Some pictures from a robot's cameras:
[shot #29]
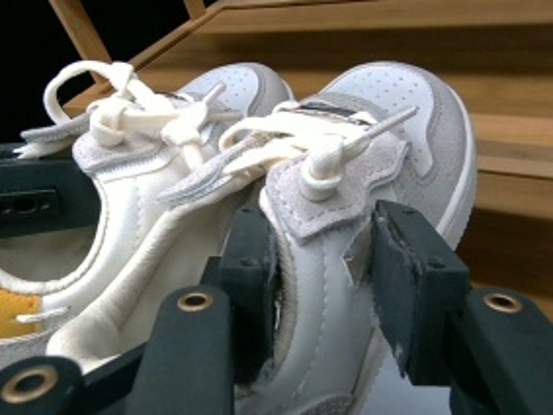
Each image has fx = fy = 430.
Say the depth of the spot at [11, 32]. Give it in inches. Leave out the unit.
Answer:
37.9
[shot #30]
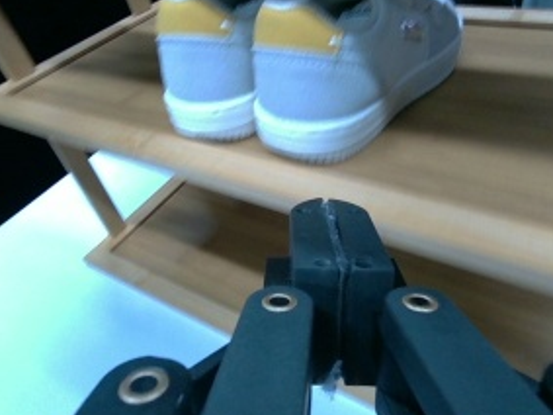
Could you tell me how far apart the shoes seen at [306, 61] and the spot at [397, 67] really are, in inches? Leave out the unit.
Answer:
2.0
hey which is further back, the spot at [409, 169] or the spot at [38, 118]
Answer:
spot at [38, 118]
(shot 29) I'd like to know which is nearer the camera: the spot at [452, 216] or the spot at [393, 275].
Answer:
spot at [393, 275]
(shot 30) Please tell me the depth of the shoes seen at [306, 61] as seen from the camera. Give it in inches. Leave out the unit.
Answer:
6.9
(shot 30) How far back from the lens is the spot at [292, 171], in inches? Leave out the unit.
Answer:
7.7
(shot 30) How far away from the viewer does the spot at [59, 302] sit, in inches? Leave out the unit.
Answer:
16.4
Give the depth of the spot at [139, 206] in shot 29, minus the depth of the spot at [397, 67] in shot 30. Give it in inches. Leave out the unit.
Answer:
-3.9
